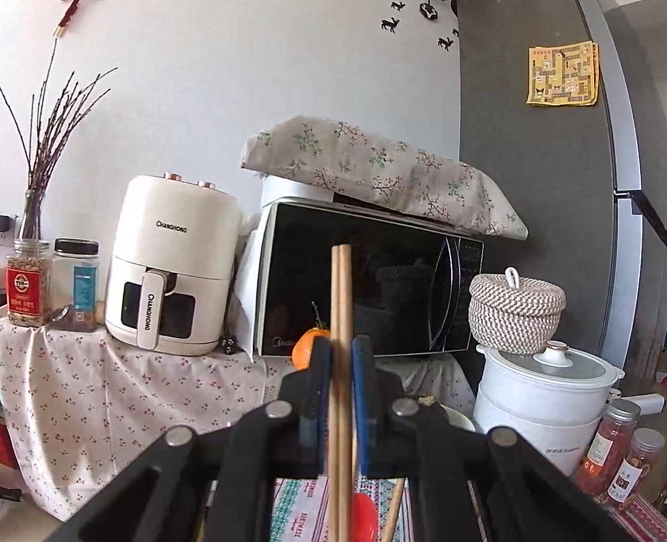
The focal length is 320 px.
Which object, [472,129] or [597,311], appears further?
[472,129]

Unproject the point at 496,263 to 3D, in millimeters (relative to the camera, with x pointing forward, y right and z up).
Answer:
(751, 416, 18)

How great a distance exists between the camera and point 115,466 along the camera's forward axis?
38.9cm

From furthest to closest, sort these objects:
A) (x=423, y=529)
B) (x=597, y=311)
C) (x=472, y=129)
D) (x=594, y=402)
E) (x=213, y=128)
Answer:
(x=472, y=129) → (x=213, y=128) → (x=597, y=311) → (x=594, y=402) → (x=423, y=529)

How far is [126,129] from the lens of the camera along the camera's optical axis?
61.5 cm

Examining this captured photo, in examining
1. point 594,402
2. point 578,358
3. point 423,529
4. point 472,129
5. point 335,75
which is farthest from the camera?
point 472,129

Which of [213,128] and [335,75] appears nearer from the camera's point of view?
[213,128]

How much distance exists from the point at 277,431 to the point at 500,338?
44.8 centimetres

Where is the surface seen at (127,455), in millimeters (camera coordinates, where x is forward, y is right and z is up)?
(421, -372, -334)

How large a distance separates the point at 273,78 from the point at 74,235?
2.129ft

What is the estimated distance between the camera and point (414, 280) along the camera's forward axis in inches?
22.98

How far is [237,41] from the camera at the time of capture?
0.694 metres

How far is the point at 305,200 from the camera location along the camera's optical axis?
48.4 centimetres

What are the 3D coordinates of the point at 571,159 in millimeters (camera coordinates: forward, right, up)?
(571, 560, 261)

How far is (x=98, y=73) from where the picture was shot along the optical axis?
552mm

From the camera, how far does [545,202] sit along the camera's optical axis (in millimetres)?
650

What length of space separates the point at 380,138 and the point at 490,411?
1.514 feet

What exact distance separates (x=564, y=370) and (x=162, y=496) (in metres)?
0.487

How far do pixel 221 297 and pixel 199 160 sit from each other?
1.224 ft

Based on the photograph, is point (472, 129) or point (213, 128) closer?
point (213, 128)

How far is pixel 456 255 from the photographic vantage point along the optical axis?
23.55 inches

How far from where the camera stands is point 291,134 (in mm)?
428

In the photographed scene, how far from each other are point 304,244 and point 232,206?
15.4 centimetres
